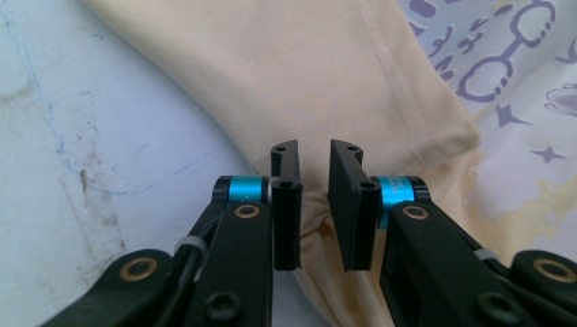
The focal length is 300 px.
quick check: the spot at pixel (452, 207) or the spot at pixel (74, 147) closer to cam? The spot at pixel (452, 207)
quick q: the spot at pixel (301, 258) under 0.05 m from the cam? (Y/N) N
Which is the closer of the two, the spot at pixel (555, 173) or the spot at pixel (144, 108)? The spot at pixel (555, 173)
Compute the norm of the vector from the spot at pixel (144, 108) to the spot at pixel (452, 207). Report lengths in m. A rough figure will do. 0.13 m
